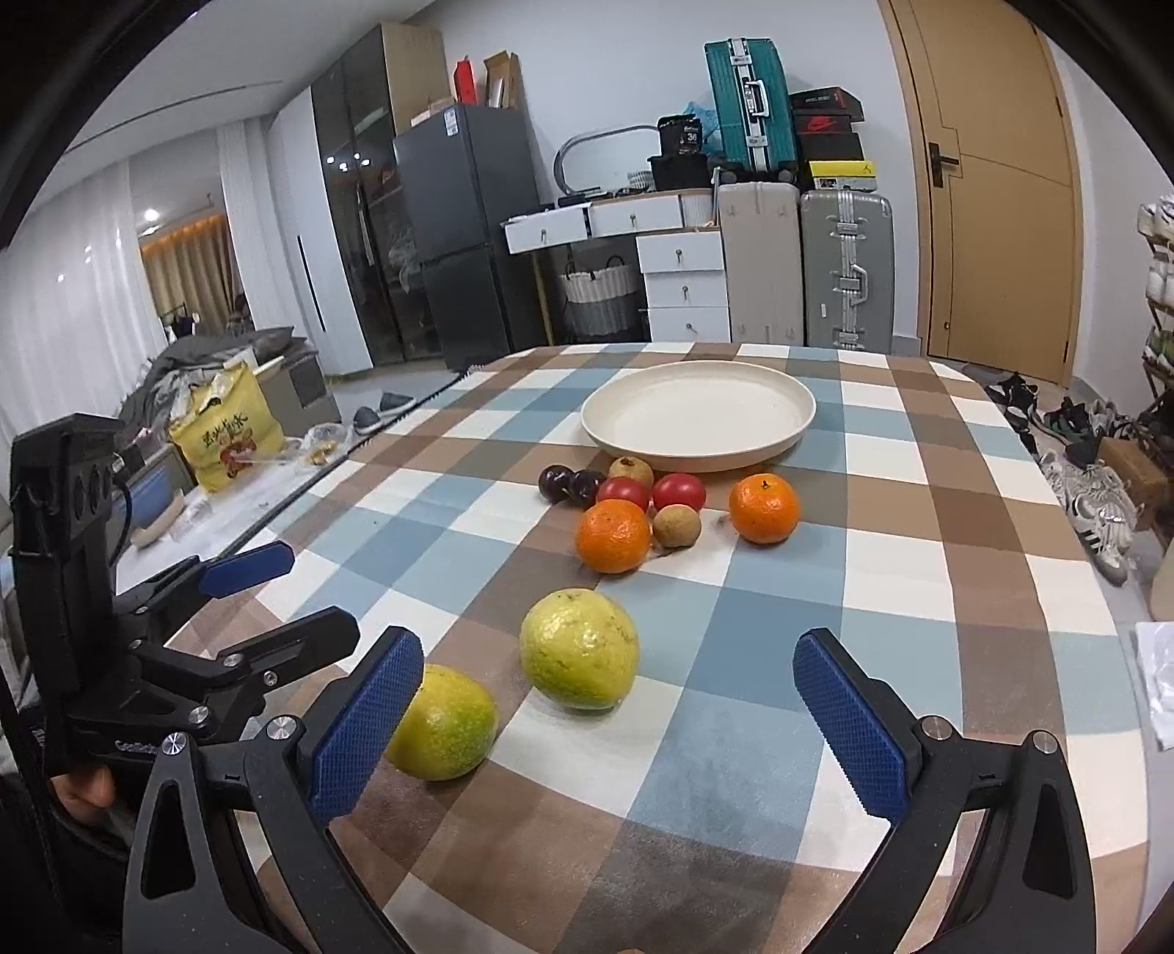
the cream plate at pixel [687, 415] is the destination; in depth from the camera, the fridge at pixel [467, 170] goes closer
The depth of the large yellow-green fruit at pixel [580, 647] relative to the fridge at pixel [467, 170], from the camera's perspective: closer.
In the image, the small yellow-brown fruit at pixel [674, 525] is, relative to the fridge at pixel [467, 170], on the right.
compared to the cream plate at pixel [687, 415], the fridge at pixel [467, 170] is more to the left in this shot.
Against the cream plate at pixel [687, 415], in depth from the camera, the small yellow-brown fruit at pixel [674, 525] is closer.
the on-screen vertical direction for getting the fridge at pixel [467, 170] to the large yellow-green fruit at pixel [580, 647] is down
The way the cream plate at pixel [687, 415] must go, vertically in the frame, to land at the fridge at pixel [467, 170] is up.
